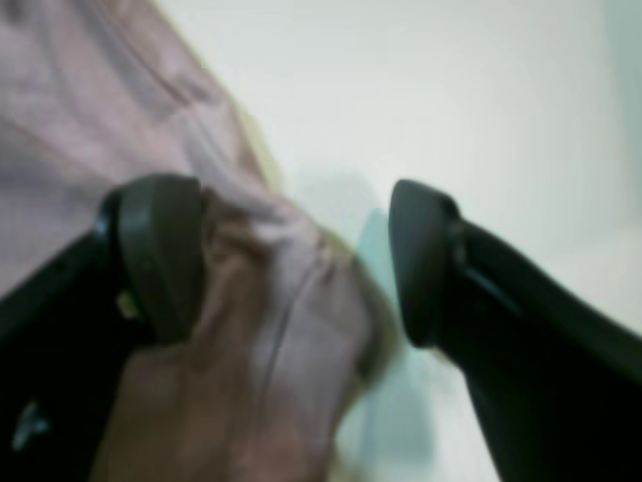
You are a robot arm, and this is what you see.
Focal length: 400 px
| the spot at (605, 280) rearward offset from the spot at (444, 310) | 0.044 m |
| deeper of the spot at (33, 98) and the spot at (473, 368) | the spot at (33, 98) |
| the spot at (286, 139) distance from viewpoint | 0.122 m |
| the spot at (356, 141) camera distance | 0.125 m |
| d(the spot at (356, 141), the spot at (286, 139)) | 0.022 m |
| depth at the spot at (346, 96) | 0.128 m |
